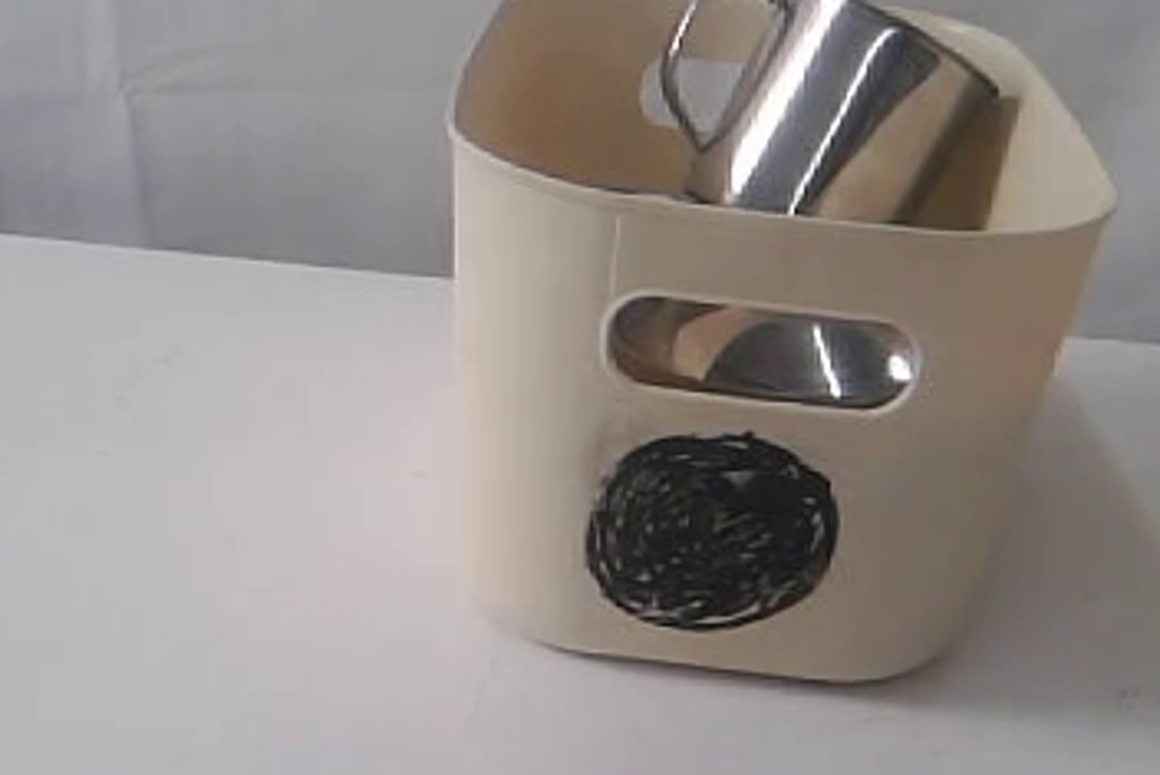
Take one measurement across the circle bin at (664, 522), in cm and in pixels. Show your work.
Real size ≈ 15.5 cm
Edges: (457, 298), (1049, 368)
Apparent size = √((1049 − 457)² + (368 − 298)²) = 596 px
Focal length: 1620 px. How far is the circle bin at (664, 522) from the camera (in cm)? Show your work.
Distance = focal length × real size / apparent size = 1620 × 15.5 / 596 = 42.1 cm
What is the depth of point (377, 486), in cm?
55.5
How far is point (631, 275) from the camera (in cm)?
39.5
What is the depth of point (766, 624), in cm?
45.4
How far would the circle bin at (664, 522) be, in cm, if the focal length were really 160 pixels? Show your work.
Distance = focal length × real size / apparent size = 160 × 15.5 / 596 = 4.2 cm
